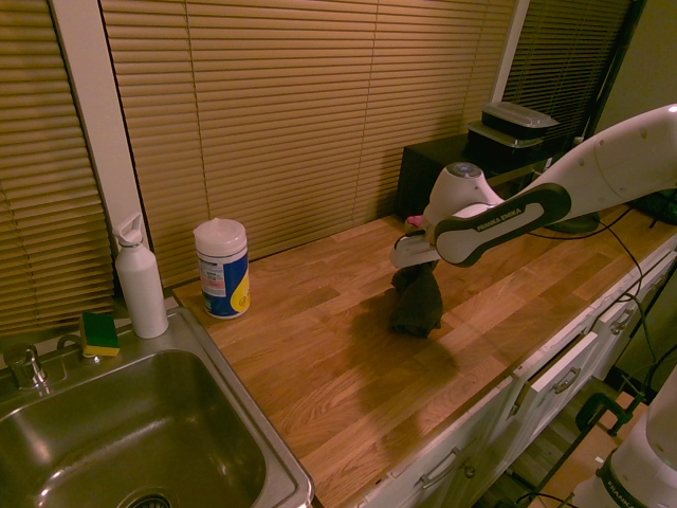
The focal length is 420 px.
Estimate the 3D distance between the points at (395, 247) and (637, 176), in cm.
47.6
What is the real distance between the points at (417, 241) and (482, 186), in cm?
18.6
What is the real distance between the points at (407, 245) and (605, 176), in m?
0.402
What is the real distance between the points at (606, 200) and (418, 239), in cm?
38.3
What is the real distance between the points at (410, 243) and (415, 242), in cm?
1.1
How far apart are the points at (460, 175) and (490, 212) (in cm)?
13.3
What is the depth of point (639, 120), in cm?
56.1
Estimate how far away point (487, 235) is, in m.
0.714
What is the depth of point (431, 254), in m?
0.969
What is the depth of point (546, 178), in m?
0.641
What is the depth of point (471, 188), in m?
0.806
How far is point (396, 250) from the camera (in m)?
0.941
